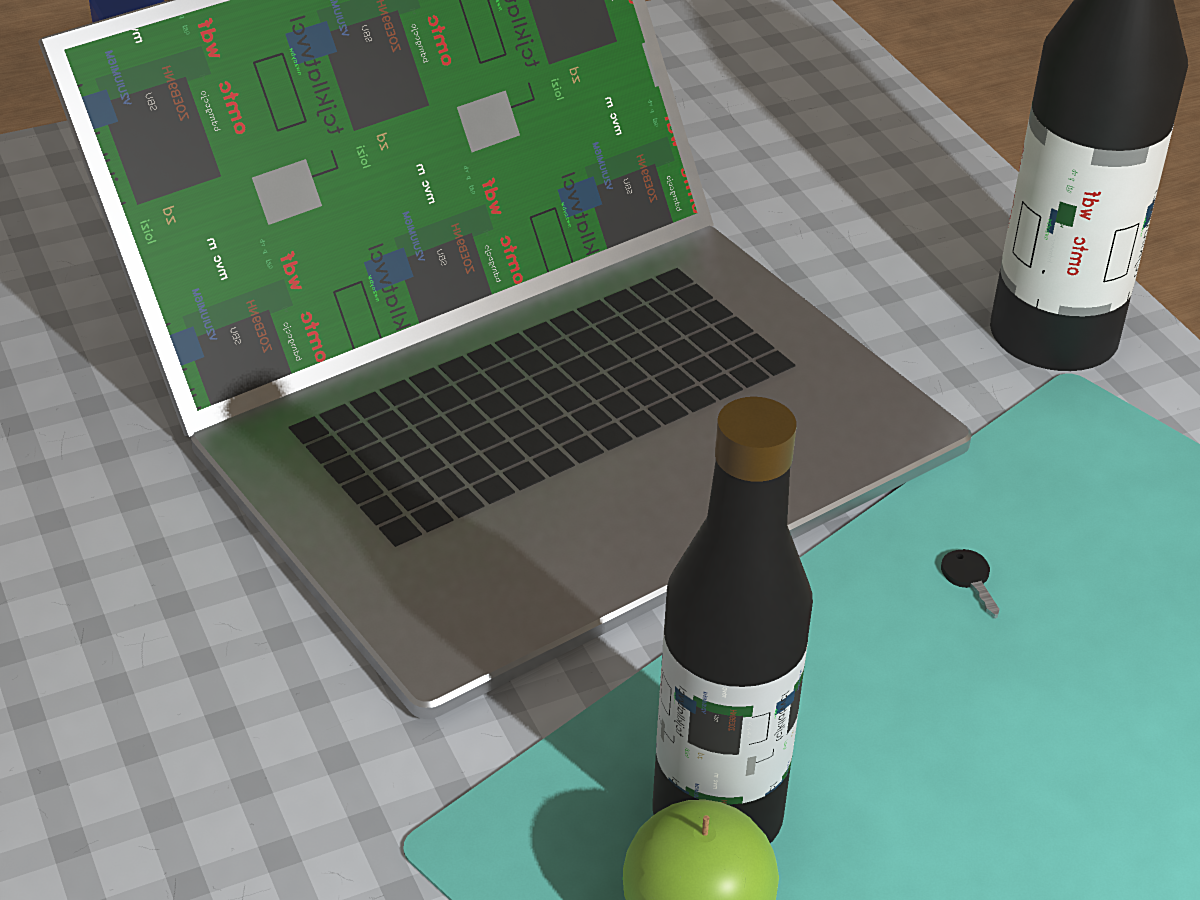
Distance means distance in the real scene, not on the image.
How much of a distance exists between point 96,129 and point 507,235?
0.245 meters

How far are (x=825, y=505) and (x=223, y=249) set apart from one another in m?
0.351

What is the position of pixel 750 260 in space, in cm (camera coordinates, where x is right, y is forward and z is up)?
(9.1, 121.9, 11.4)

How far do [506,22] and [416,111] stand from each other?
79mm

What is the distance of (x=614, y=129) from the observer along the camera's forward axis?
120.9 centimetres

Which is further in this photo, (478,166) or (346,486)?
(478,166)

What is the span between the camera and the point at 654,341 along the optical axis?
3.792 feet

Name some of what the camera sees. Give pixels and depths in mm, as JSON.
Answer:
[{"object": "bottle", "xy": [736, 630], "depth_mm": 804}]

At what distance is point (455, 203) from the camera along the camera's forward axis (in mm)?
1159

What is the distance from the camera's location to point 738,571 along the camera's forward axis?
79.5 cm

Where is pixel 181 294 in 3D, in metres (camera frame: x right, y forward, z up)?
(-0.224, 1.081, 0.083)

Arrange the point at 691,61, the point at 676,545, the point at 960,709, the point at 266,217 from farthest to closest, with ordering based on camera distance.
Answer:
the point at 691,61 → the point at 266,217 → the point at 676,545 → the point at 960,709

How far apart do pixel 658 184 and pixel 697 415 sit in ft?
0.605

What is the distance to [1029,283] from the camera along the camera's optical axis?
3.747 ft

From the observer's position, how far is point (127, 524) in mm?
1053

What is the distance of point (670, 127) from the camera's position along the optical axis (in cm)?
122.8

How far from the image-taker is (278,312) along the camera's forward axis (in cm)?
110.9

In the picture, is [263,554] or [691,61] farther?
[691,61]
